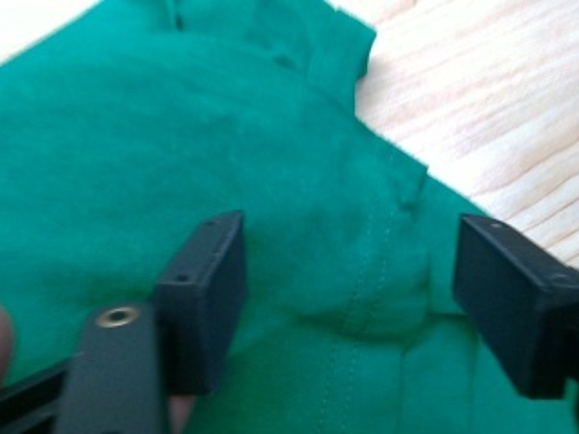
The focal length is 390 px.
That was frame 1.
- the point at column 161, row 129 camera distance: 10.7 centimeters
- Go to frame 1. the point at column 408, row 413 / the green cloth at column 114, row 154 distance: 10.5 centimeters
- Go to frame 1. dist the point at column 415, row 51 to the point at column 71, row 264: 17.1 centimeters
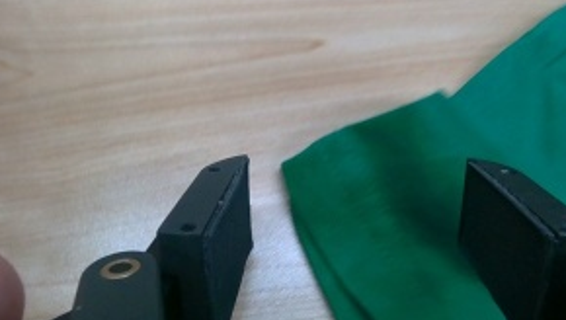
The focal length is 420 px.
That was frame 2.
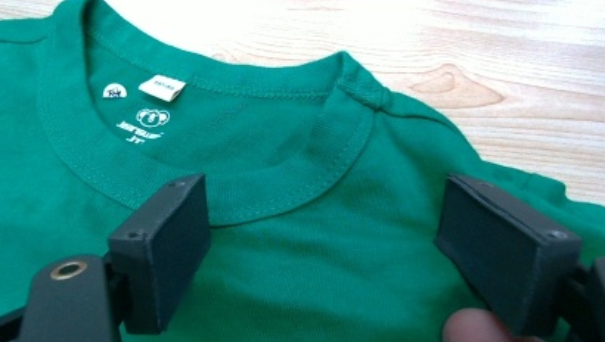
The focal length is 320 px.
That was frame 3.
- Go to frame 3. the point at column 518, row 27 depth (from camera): 16.0 centimeters
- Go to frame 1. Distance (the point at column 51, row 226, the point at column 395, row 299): 8.6 centimeters
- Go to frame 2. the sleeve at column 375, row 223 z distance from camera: 11.8 centimeters
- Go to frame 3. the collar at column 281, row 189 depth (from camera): 9.8 centimeters
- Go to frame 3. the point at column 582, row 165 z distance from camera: 11.9 centimeters
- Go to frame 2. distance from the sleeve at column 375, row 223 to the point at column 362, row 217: 0.4 centimeters
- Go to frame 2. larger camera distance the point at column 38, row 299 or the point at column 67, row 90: the point at column 67, row 90
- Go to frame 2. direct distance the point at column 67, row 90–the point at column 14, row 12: 3.7 centimeters
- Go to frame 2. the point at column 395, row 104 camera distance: 14.0 centimeters
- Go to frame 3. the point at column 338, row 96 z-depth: 11.5 centimeters
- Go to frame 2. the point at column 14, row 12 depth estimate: 14.5 centimeters
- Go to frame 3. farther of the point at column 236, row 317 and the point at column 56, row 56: the point at column 56, row 56
